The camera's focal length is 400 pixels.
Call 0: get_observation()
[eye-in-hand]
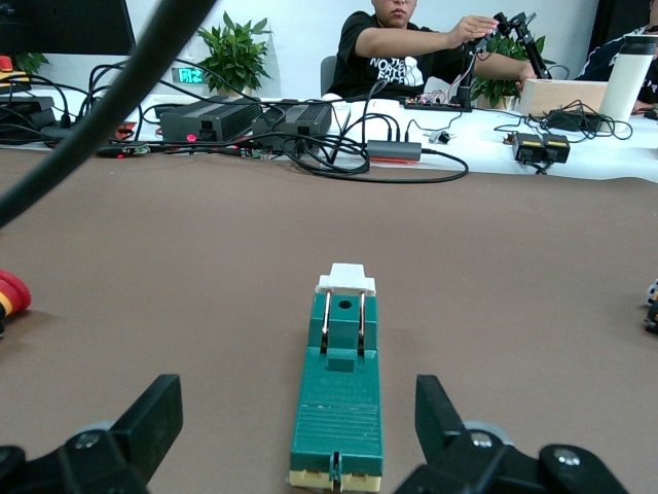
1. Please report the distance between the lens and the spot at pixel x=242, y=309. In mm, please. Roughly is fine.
323 mm
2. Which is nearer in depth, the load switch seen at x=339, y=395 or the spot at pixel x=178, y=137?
the load switch seen at x=339, y=395
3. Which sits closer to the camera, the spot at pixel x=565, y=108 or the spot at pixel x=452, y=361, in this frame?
the spot at pixel x=452, y=361
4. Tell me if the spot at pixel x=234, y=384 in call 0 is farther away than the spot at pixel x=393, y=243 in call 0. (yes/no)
no
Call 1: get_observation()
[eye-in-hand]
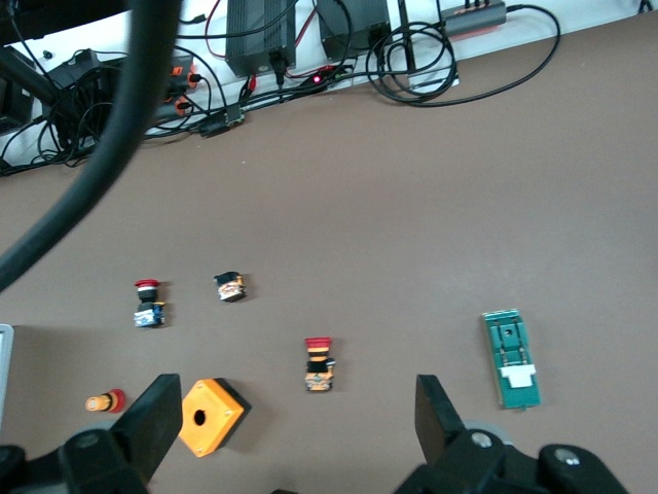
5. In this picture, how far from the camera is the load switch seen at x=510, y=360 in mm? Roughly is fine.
501 mm
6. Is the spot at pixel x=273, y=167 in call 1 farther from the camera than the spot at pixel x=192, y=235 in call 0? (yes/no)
yes
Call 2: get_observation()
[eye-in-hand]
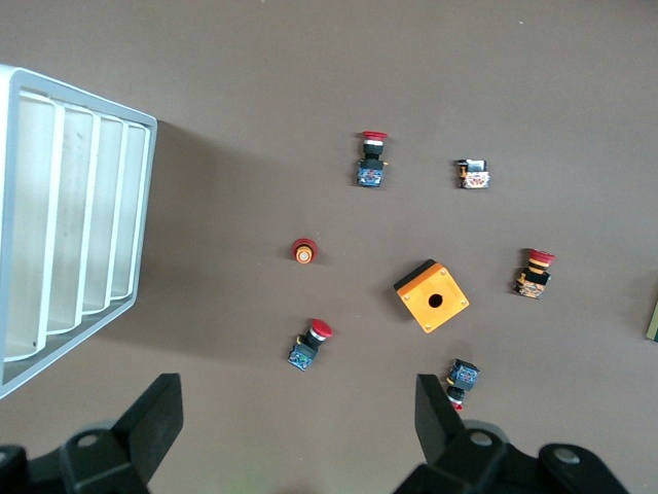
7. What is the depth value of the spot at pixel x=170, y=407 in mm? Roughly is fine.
142 mm
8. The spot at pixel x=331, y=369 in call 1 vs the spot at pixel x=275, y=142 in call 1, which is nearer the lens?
the spot at pixel x=331, y=369 in call 1
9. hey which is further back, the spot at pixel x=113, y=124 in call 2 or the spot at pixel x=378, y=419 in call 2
the spot at pixel x=378, y=419 in call 2
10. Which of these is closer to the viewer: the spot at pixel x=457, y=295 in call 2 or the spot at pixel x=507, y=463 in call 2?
the spot at pixel x=507, y=463 in call 2
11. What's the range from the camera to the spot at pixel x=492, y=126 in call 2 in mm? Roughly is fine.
606 mm
